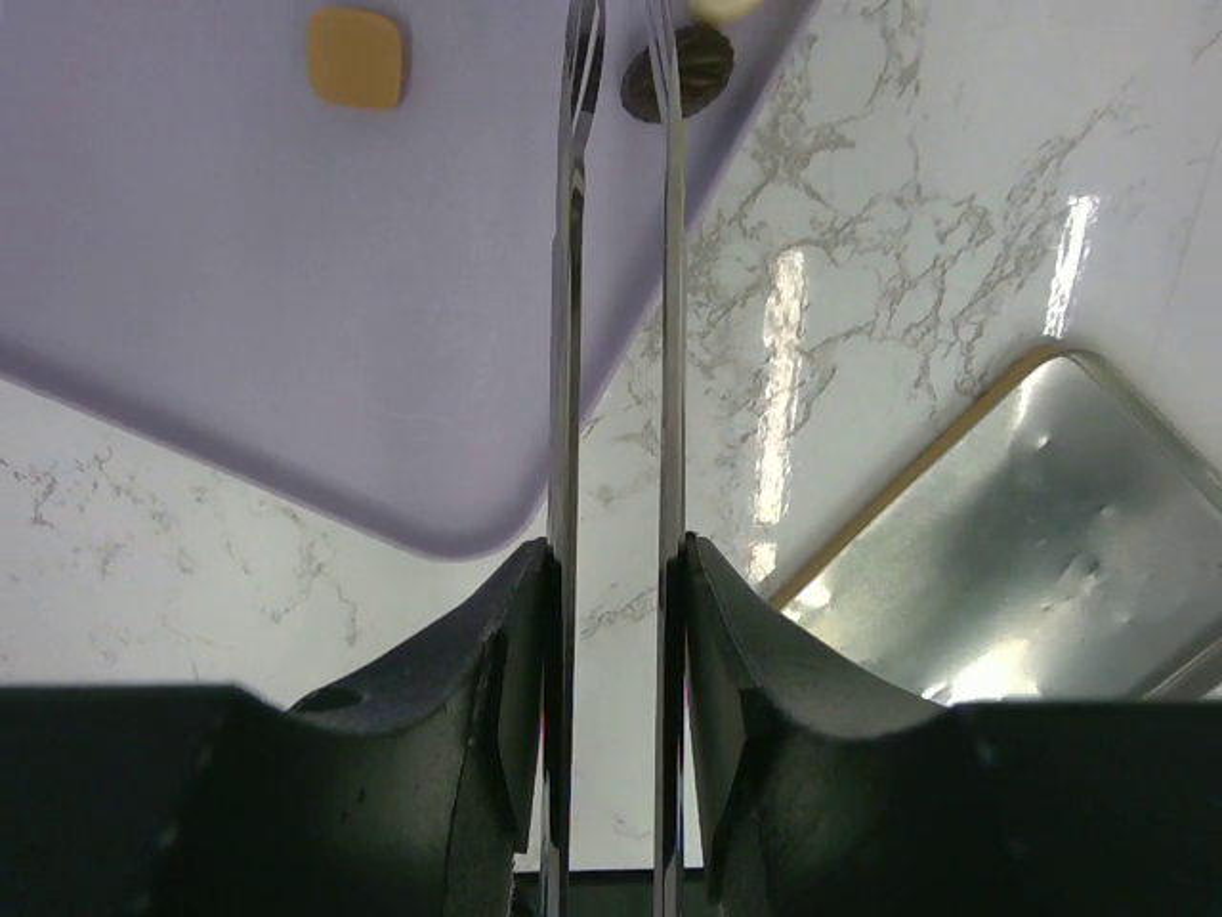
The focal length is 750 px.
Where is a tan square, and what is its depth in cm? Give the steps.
Position in the image: (358, 58)
Edges: (308, 59), (405, 59)
Span in pixels = 405 − 308 = 97 px
Physical span ≈ 2.9 cm
Distance = focal length × physical span ÷ span in pixels = 750 × 2.9 ÷ 97 = 22.4 cm
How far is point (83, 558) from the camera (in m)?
0.292
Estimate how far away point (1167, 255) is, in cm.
26.8
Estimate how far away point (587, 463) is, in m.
0.288
